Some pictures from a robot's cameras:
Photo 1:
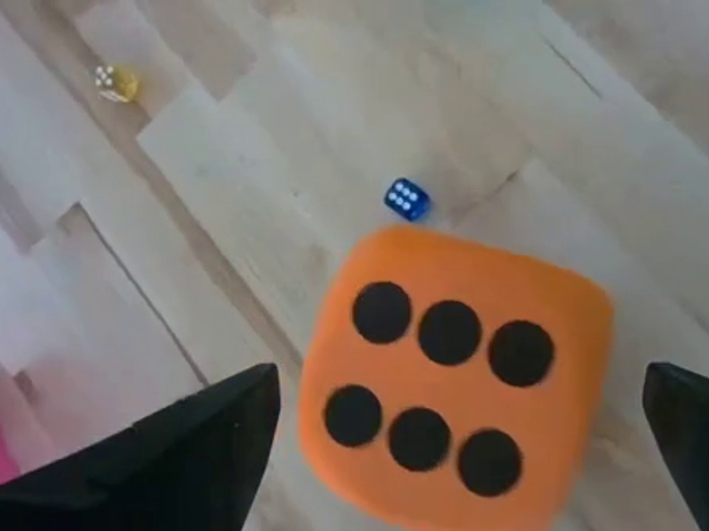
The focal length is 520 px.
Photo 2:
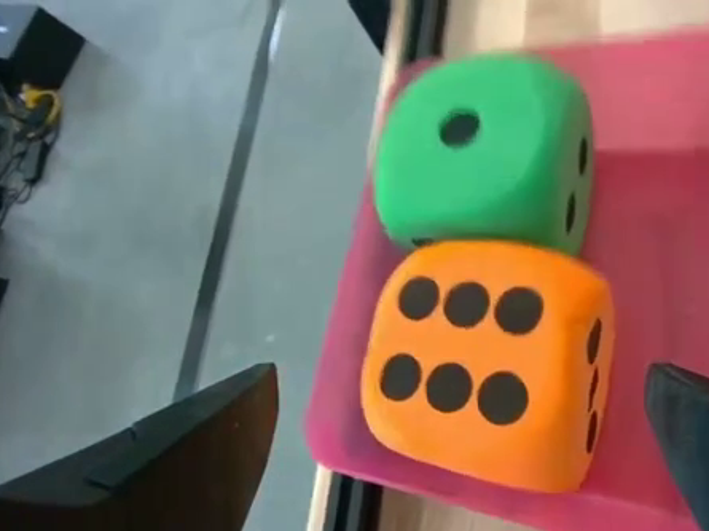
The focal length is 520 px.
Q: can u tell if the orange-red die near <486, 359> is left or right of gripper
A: Right.
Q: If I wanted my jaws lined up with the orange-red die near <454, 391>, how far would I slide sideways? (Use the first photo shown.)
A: Left 0.1 cm.
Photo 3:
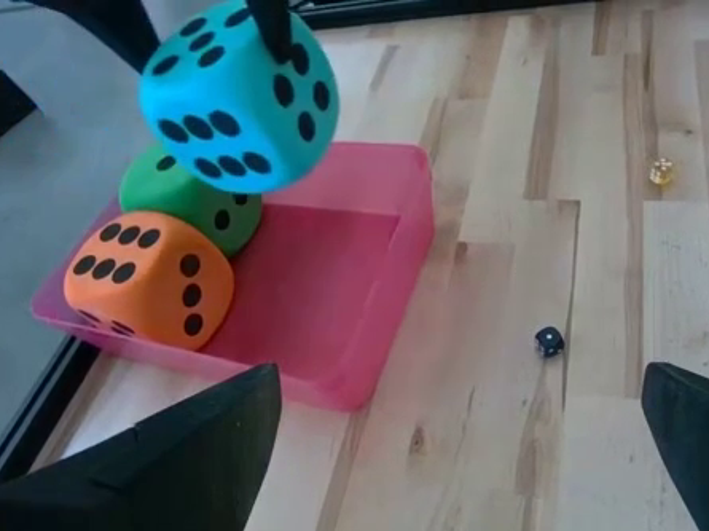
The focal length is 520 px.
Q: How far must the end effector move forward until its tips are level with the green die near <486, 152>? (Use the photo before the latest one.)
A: 10.5 cm.
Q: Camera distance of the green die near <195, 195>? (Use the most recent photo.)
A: 38.2 cm.
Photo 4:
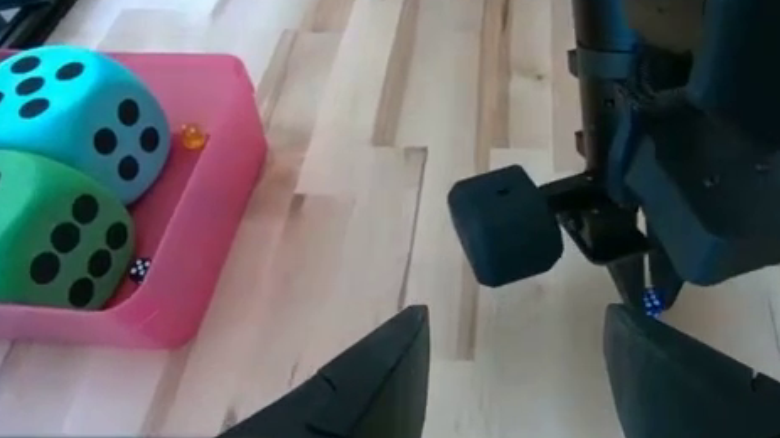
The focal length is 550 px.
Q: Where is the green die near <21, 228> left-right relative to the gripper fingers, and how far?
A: Left 23.4 cm.
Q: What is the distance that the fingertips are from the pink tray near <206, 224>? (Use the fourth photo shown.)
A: 26.4 cm.
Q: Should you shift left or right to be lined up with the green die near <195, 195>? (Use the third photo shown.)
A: Left.
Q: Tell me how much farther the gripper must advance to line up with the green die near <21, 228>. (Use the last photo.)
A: 15.4 cm.
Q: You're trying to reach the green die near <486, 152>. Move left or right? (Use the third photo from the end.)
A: Right.
